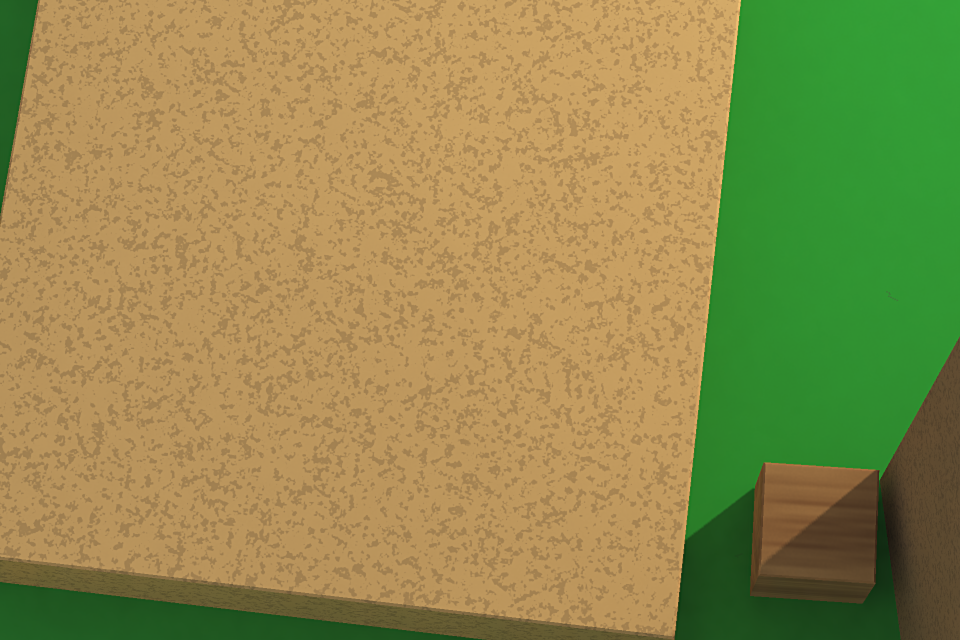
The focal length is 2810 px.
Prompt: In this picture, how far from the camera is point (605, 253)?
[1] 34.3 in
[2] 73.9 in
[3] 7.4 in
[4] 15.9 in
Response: [1]

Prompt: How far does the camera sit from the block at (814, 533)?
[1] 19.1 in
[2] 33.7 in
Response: [2]

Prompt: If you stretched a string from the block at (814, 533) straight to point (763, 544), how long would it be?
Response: 0.6 in

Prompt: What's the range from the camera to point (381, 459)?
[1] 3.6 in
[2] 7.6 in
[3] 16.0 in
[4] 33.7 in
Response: [4]

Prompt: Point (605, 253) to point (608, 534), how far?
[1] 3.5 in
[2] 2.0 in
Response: [1]

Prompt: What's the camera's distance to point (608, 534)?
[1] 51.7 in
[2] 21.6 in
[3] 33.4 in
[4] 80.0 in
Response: [3]

